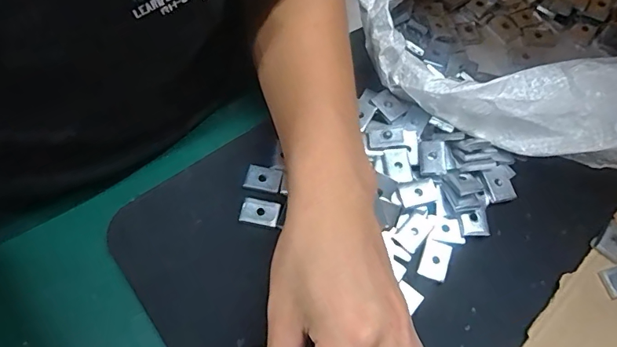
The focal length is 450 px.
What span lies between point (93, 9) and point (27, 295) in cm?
21.0

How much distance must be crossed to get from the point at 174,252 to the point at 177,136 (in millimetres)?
99

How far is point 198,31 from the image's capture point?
0.905ft

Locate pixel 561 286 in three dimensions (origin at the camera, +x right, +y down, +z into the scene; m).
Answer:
(0.178, 0.080, 0.318)

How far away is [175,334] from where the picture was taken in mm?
306

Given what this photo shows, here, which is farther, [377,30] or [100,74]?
[377,30]

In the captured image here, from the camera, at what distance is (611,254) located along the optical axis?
331 millimetres

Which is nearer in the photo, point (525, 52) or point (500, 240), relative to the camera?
point (500, 240)

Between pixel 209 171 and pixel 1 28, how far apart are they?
0.582ft

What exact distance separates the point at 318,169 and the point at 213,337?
142mm

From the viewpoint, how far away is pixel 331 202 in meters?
0.245

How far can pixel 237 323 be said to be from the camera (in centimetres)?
31.1

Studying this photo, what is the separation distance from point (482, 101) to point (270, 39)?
6.28 inches

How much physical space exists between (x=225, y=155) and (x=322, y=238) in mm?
153

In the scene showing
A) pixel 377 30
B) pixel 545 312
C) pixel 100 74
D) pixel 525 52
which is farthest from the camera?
pixel 525 52

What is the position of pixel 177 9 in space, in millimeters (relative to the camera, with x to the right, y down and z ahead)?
(-71, -88, 243)

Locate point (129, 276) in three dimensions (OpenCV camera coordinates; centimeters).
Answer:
(-12.8, 7.3, 32.2)

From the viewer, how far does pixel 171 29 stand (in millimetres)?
254

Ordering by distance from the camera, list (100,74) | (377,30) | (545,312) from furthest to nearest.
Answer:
(377,30) > (545,312) > (100,74)

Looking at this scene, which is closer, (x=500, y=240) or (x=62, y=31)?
(x=62, y=31)

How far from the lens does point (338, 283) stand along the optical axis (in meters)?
0.220

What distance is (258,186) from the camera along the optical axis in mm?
349

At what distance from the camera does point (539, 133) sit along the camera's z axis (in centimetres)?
33.6
